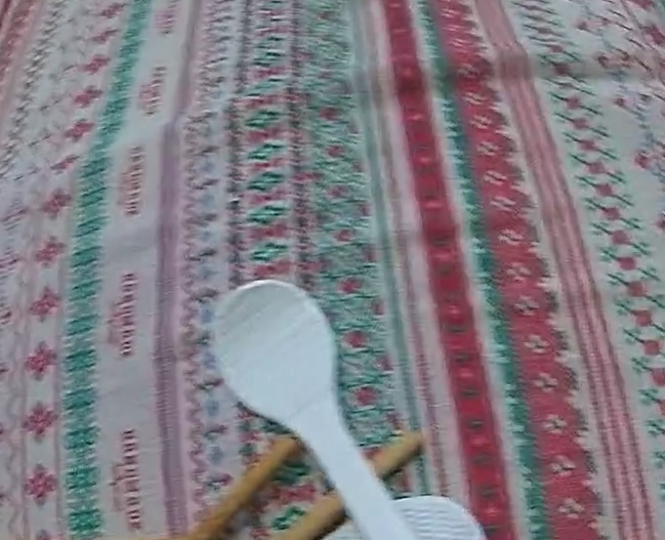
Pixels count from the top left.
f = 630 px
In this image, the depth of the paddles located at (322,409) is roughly 22.1 centimetres.
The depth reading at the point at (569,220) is 23.3 centimetres.
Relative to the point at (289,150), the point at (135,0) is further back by 11.2 centimetres.
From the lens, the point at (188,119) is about 30.4 centimetres away.
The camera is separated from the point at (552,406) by 20.4 centimetres.
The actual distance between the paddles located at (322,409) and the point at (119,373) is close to 9.4 centimetres.
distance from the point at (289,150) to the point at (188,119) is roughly 6.1 centimetres
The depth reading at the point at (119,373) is 25.6 centimetres.
